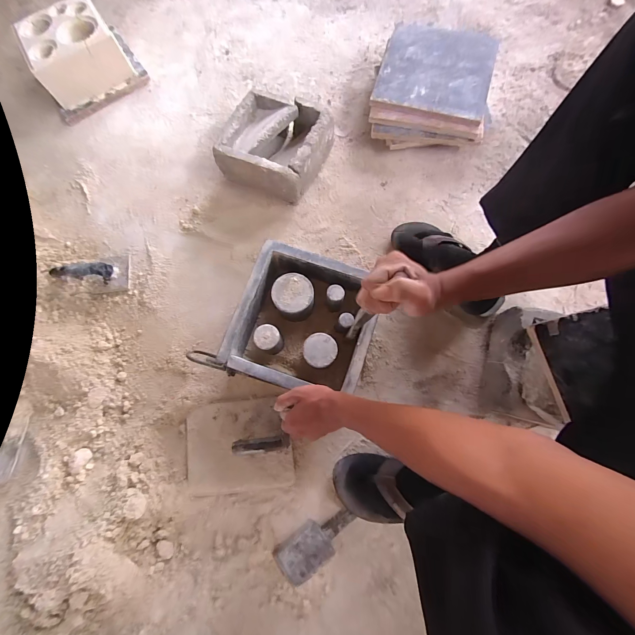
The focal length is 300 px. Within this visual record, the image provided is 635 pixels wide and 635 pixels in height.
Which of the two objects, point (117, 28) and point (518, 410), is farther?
point (117, 28)

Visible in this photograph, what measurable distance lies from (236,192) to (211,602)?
82.3 cm

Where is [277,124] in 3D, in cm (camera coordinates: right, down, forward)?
(-8.7, -42.5, 65.5)

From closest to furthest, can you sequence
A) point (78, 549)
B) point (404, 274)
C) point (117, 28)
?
point (404, 274) → point (78, 549) → point (117, 28)

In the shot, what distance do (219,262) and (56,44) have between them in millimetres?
601

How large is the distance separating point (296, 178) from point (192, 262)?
0.297 meters

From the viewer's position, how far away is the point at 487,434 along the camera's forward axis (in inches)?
10.16

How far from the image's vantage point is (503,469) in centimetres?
22.3

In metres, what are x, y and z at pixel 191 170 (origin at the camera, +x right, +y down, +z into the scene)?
(-0.305, -0.356, 0.721)

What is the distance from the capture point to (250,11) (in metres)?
0.827

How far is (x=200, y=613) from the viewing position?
0.512 metres

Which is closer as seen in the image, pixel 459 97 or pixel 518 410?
pixel 518 410

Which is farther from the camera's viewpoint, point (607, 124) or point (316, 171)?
point (316, 171)

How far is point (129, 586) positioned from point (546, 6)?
5.554ft

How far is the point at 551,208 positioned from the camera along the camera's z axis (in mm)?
451

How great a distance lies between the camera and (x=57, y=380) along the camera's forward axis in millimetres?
597

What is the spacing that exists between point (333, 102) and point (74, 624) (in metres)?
1.195

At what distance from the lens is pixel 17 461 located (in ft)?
1.899

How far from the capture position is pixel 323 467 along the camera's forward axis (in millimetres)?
574

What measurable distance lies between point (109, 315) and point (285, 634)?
70.5 centimetres

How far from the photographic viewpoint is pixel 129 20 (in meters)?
0.818

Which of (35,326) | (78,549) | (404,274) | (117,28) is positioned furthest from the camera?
(117,28)

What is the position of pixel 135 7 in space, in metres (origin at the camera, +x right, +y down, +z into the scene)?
(-0.510, -0.868, 0.832)
